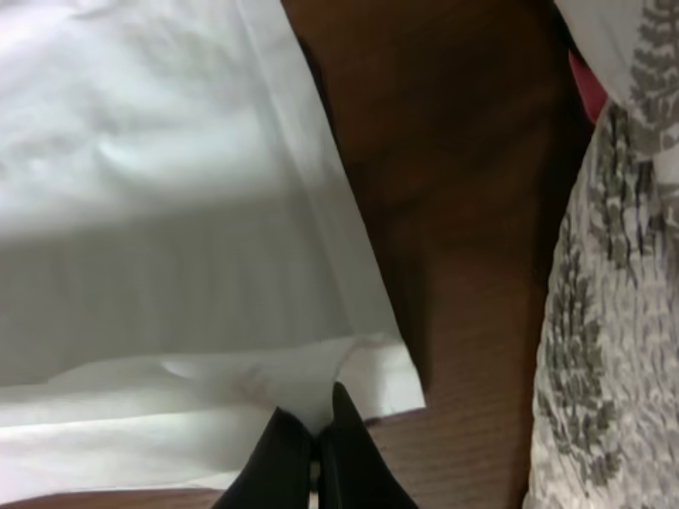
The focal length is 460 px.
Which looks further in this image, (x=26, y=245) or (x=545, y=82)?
(x=26, y=245)

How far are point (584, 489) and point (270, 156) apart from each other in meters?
0.175

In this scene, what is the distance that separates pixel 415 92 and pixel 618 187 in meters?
0.089

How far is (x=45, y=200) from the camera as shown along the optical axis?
21.7 centimetres

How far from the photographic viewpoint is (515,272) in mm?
191

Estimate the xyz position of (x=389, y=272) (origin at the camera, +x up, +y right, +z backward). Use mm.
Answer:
(-7, 21, -198)

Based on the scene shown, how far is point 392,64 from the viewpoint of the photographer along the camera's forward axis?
0.656ft

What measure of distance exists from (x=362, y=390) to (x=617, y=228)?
0.364 ft

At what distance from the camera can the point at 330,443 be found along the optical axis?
6.8cm

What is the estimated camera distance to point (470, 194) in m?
0.194

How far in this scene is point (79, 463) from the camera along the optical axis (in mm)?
209

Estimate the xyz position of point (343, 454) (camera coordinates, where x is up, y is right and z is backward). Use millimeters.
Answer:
(-28, 0, -65)

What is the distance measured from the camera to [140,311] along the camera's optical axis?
8.20 inches

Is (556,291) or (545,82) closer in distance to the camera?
(556,291)

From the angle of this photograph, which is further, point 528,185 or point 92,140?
point 92,140

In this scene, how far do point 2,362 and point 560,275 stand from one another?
0.256 m

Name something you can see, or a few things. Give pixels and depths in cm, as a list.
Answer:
- shirt (92, 212): 21.3 cm

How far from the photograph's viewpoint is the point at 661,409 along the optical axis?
0.148 metres
